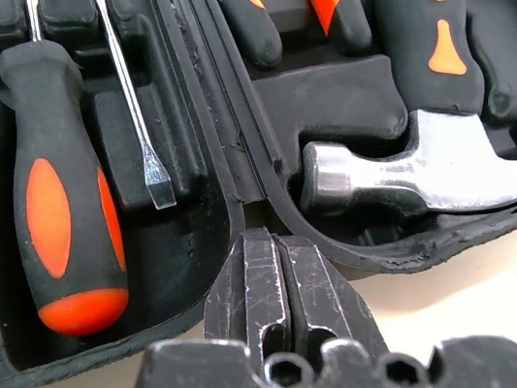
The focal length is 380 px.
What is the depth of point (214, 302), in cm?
7.2
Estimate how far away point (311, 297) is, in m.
0.07
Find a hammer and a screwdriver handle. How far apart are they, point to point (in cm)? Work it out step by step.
Hammer: at (449, 170), depth ≈ 12.6 cm
Screwdriver handle: at (438, 77), depth ≈ 13.4 cm
Gap in the image plane ≈ 3.4 cm
Depth gap = 13.4 − 12.6 = 0.8 cm
Distance = √(gap in the image plane² + depth gap²) = √(3.4² + 0.8²) = 3.5 cm
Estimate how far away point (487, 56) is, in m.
0.14
